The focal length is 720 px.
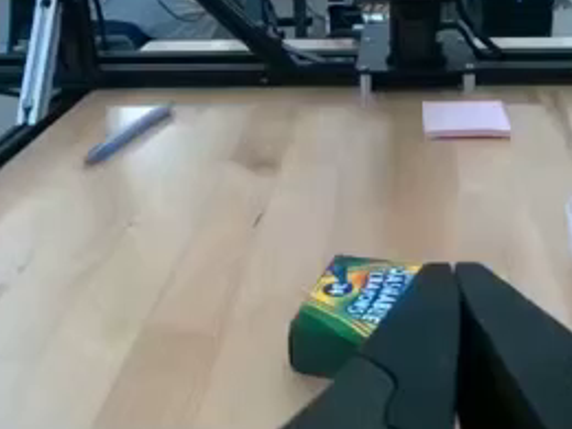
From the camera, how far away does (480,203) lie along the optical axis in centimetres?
50.4

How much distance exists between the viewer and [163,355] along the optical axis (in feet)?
1.259

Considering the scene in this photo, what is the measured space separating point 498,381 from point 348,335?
0.273m

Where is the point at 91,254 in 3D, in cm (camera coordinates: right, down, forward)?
(-12.4, 2.5, 48.6)

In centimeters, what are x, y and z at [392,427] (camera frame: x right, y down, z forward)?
(0.9, 1.8, 6.2)

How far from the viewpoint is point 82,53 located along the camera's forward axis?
77.3 centimetres

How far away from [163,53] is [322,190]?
1.202 feet

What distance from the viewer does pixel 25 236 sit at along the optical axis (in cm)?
51.6

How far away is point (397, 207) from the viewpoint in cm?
50.7

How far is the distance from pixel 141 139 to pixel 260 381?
13.96 inches

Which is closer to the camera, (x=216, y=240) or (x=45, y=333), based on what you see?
(x=45, y=333)

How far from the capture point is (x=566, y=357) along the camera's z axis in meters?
0.073

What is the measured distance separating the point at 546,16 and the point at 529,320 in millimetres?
2186

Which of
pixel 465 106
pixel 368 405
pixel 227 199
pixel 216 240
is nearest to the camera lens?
pixel 368 405

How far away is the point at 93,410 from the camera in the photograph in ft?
1.155

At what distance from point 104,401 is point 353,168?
287 millimetres

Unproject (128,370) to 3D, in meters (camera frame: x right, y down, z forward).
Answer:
(-0.077, 0.078, 0.376)

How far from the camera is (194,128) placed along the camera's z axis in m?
0.673

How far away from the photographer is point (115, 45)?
85.3cm

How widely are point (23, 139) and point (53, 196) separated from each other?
0.139m

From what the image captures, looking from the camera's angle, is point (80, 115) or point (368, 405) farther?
point (80, 115)

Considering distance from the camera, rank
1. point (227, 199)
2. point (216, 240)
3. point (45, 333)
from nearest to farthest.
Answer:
point (45, 333)
point (216, 240)
point (227, 199)

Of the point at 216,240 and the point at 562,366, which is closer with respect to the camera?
the point at 562,366
